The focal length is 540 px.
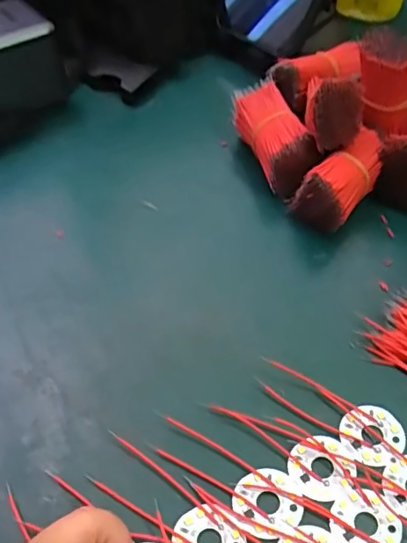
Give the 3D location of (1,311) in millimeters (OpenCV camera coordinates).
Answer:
(-107, 23, 291)

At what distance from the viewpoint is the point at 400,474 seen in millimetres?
230

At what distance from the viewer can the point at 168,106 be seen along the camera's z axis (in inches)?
16.08

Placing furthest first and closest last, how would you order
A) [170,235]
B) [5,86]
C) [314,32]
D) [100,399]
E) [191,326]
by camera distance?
1. [314,32]
2. [5,86]
3. [170,235]
4. [191,326]
5. [100,399]

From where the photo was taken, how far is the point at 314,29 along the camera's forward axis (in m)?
0.479

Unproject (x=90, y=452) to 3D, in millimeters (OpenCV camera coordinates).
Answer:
(-53, 85, 241)

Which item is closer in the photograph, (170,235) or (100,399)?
(100,399)

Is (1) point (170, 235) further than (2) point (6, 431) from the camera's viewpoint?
Yes

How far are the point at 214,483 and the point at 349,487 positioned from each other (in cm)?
6.2

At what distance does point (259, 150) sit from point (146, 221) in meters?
0.085

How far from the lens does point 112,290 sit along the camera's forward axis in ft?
0.990

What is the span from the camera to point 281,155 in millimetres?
335

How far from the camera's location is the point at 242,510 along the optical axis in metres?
0.219

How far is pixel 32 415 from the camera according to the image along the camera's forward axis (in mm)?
254

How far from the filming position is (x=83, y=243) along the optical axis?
0.325m

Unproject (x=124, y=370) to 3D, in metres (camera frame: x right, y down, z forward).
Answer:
(-0.040, 0.051, 0.268)

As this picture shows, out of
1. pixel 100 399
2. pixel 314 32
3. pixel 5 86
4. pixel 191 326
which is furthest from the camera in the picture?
pixel 314 32

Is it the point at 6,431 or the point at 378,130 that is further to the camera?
the point at 378,130

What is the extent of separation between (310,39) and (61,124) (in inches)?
8.59

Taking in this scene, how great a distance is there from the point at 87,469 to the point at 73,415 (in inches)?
1.13

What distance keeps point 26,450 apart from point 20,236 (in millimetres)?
133

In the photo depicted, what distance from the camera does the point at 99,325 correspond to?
0.936 feet

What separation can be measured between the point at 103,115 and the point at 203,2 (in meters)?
0.123
